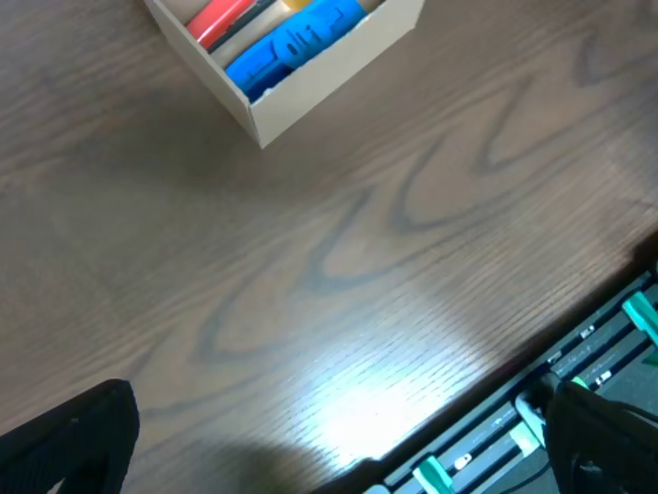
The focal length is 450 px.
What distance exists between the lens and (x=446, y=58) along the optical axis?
1.398ft

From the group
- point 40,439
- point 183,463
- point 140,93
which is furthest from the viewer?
point 140,93

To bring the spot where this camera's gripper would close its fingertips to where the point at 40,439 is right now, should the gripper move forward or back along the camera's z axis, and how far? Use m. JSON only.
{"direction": "back", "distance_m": 0.028}

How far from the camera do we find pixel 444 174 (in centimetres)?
41.4

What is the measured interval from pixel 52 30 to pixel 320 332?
0.372 m

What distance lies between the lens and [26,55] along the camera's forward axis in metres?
0.411

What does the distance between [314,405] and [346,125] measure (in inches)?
10.00

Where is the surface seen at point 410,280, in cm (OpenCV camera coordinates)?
(7.4, 3.0, 40.2)

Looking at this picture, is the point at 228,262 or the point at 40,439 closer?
the point at 40,439

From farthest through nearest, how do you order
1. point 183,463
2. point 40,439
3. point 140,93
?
point 140,93
point 183,463
point 40,439

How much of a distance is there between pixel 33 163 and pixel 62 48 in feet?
0.365

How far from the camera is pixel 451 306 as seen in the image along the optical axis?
0.401m

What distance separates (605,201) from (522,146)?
0.094m

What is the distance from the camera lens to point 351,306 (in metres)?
0.397

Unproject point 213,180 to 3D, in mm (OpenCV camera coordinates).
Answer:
(-105, -60, 405)

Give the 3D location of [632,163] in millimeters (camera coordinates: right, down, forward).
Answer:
(294, -80, 422)

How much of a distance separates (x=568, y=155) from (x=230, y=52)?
33.2cm

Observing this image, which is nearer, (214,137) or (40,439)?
(40,439)

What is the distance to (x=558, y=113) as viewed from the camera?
1.393ft

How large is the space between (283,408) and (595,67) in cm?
44.1

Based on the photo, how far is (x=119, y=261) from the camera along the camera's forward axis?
0.394 metres

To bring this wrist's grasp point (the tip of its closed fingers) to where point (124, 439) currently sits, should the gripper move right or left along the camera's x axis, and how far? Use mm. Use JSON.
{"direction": "left", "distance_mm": 44}

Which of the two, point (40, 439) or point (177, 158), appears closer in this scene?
point (40, 439)

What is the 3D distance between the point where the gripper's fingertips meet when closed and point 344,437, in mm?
318

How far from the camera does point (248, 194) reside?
0.405m

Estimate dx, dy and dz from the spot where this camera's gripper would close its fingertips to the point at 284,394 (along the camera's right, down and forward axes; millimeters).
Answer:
(-40, 94, 292)

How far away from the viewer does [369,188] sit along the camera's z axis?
0.410 meters
